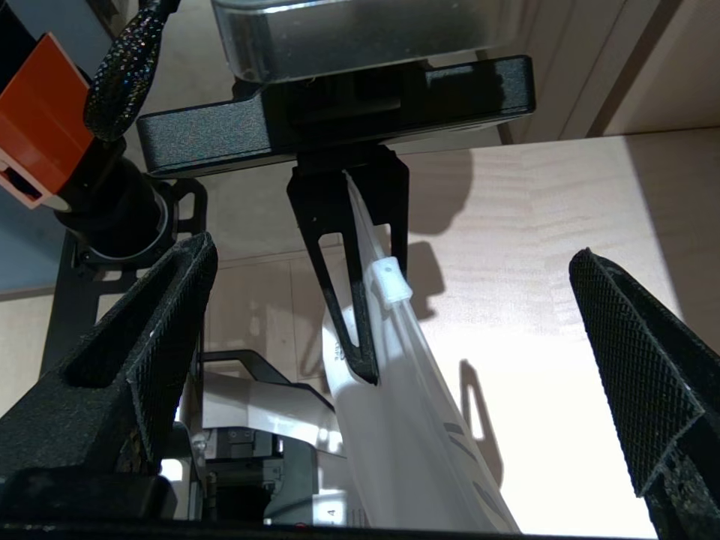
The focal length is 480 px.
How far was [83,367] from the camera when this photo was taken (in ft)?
0.253

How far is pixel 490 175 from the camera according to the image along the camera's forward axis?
0.360 metres

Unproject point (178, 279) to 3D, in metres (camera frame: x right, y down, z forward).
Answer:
(-0.037, 0.002, 0.098)

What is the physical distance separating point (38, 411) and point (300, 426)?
772mm

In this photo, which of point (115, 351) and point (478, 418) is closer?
point (115, 351)

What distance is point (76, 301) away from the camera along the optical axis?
49.4cm

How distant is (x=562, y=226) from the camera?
1.112ft

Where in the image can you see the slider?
(389,284)

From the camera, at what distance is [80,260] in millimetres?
507

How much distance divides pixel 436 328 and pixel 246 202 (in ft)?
3.510

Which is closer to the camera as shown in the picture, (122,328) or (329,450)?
(122,328)

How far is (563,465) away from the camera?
11.03 inches

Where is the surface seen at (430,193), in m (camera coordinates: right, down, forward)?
(0.052, -0.057, 0.358)

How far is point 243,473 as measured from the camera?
32.96 inches

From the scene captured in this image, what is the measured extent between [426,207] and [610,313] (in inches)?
10.14

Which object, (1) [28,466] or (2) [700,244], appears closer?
(1) [28,466]

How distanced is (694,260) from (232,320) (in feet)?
3.270

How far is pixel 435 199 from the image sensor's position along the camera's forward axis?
35.6 cm
